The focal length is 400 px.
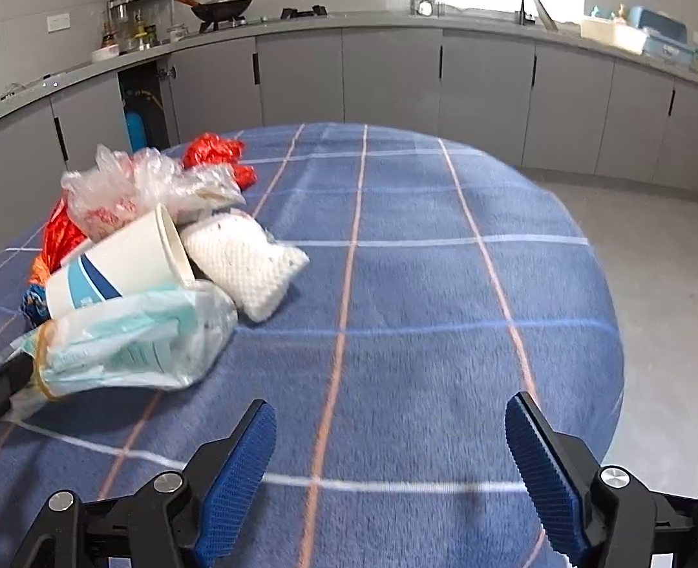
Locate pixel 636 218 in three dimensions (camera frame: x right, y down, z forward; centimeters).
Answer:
(139.6, -34.0, 157.1)

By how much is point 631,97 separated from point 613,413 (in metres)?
2.07

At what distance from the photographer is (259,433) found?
105 mm

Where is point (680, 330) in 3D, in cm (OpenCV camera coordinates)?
(110.5, 14.8, 99.0)

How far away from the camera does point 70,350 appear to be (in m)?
0.14

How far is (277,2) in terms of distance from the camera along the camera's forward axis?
1.82 m

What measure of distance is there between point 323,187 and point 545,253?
0.684 feet

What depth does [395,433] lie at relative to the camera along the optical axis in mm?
152

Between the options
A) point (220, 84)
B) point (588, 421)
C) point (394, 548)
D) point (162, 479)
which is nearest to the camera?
point (162, 479)

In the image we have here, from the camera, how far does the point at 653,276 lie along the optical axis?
1220 millimetres

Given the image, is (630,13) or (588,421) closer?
(588,421)

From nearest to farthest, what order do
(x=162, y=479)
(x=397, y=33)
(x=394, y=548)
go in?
(x=162, y=479)
(x=394, y=548)
(x=397, y=33)

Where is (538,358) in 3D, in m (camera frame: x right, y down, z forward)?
(0.091, 0.036, 0.175)

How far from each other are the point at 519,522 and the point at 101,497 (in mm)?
165

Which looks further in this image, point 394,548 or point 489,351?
point 489,351

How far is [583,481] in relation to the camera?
0.217 ft

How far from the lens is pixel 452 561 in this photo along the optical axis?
105mm

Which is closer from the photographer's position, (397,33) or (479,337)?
(479,337)

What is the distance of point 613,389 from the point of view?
0.546 ft

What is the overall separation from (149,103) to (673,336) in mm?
2403

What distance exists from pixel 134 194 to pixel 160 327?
11.1 cm

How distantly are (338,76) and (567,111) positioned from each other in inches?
42.64

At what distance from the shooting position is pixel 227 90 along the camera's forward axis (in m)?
1.65
